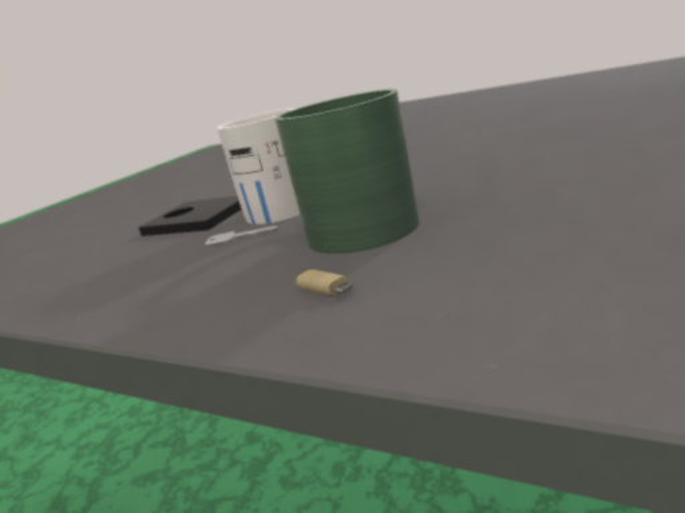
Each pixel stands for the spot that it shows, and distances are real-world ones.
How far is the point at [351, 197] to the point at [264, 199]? about 12.8 centimeters
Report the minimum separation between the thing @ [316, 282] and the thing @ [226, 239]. about 11.4 centimeters
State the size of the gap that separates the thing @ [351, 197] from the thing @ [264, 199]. about 1.0 centimeters
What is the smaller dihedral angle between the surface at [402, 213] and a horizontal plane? about 89 deg
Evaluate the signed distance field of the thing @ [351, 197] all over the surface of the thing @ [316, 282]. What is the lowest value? about 3.6 centimeters
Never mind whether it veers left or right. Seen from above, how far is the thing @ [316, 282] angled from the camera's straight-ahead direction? about 39 deg
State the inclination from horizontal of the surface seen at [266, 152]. about 90 deg
